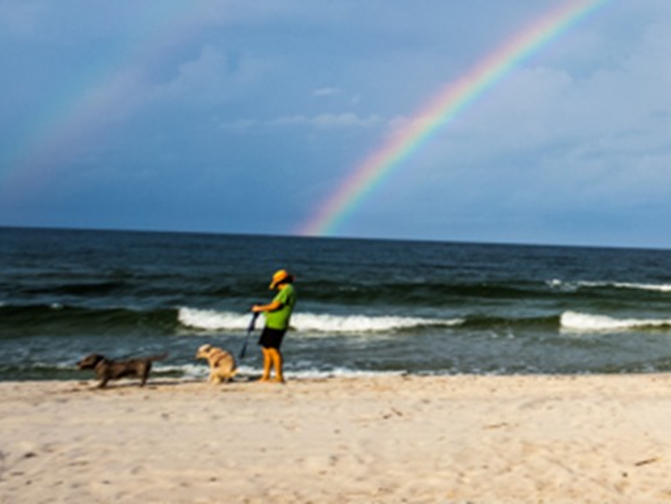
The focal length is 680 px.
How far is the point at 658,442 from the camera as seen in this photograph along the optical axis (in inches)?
260

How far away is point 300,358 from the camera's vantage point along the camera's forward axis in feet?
46.0

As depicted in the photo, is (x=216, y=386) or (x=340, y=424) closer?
(x=340, y=424)

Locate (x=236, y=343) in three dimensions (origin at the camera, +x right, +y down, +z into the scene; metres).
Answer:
(-2.37, 2.19, 16.28)

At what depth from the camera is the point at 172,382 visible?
10.6 m

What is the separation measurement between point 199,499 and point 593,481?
3108mm

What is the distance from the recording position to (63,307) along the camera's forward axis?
71.6 feet

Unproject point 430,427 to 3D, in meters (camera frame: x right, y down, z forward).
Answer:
(1.01, 1.86, 7.20)

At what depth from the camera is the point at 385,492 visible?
5070 mm

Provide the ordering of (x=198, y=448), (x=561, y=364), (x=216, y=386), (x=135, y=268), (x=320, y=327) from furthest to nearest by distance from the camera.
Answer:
(x=135, y=268) → (x=320, y=327) → (x=561, y=364) → (x=216, y=386) → (x=198, y=448)

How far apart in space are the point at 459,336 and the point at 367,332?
2575 mm

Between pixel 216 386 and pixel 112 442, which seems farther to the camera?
pixel 216 386

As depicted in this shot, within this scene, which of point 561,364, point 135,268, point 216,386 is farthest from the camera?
point 135,268

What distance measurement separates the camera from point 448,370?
13.0m

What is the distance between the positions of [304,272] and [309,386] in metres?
32.1

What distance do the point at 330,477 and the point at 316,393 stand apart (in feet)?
12.7

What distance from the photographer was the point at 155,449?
20.2 ft

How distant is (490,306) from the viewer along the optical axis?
2565cm

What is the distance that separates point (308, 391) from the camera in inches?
370

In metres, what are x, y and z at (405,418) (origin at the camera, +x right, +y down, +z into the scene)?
(0.79, 1.87, 7.62)

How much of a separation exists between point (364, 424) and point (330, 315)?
1412cm

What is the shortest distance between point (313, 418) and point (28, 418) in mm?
3097

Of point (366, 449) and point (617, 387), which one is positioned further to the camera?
point (617, 387)
